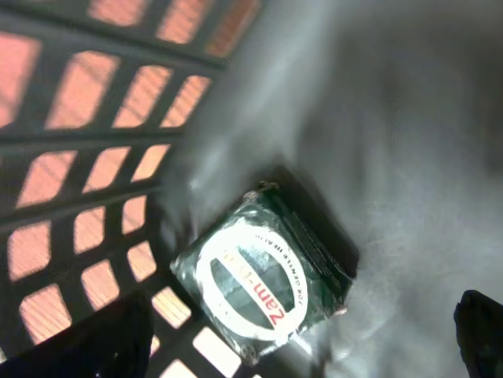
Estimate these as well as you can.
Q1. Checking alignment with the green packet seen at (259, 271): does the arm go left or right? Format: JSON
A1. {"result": "left"}

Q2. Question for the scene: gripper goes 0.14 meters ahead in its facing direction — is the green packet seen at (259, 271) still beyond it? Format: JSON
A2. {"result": false}

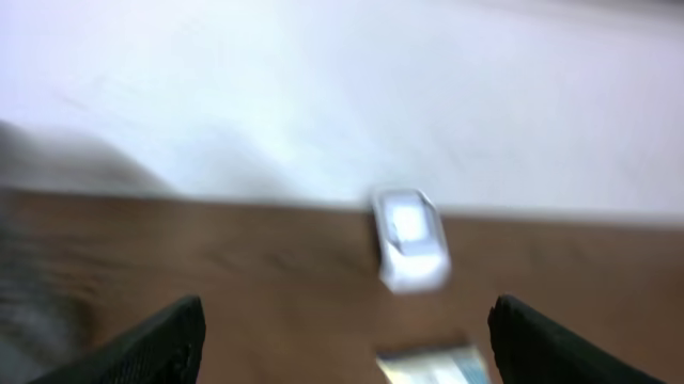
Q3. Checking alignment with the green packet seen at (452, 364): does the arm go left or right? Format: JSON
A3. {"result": "right"}

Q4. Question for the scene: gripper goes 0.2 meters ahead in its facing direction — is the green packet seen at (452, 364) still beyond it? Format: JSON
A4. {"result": true}

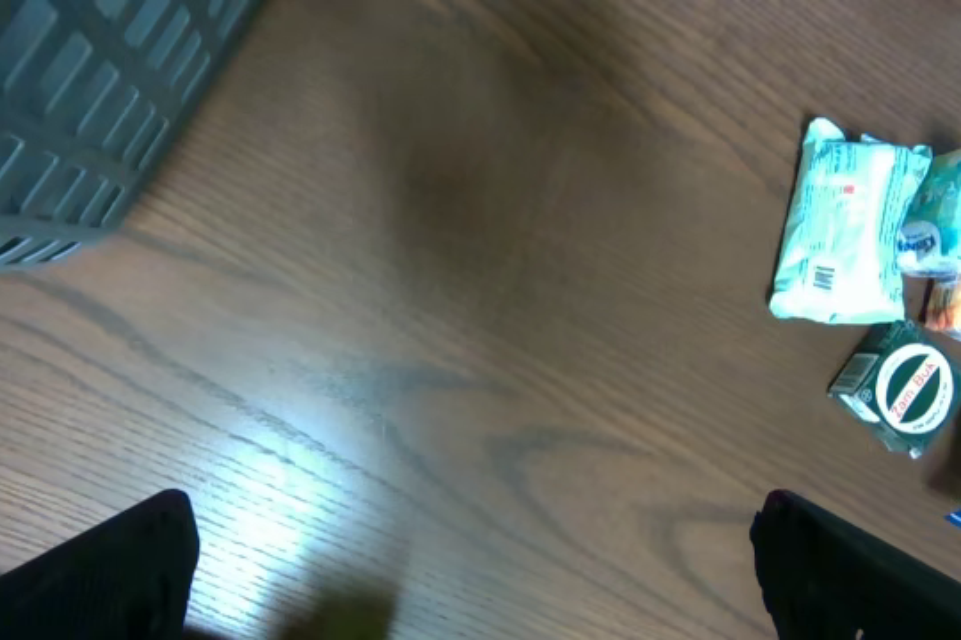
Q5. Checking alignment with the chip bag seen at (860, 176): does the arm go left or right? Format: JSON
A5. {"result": "right"}

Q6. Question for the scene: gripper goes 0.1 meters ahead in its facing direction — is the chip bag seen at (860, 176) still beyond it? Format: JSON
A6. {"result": true}

